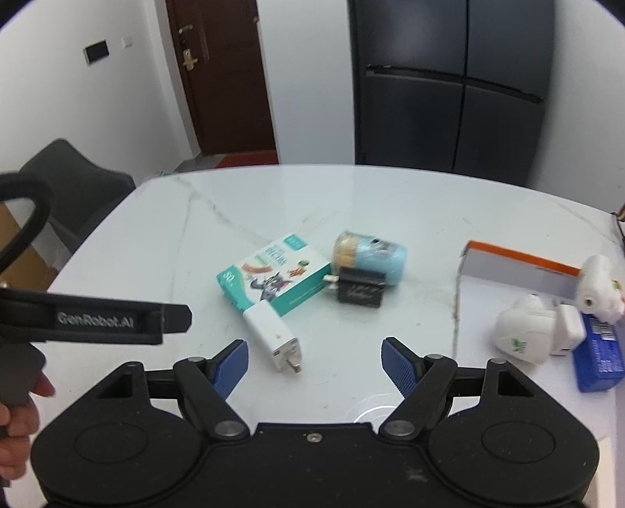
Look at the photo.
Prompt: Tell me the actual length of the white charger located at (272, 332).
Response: Based on the photo, the length of the white charger located at (272, 332) is estimated at 7 cm.

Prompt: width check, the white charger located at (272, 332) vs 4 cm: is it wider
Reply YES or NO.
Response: NO

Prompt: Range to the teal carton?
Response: The estimated depth of the teal carton from the camera is 29 cm.

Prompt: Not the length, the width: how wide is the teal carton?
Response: To fit around the teal carton, the fingers should spread 10 cm.

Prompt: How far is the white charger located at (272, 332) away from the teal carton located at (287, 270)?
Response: Straight-line distance, the white charger located at (272, 332) to the teal carton located at (287, 270): 8 cm.

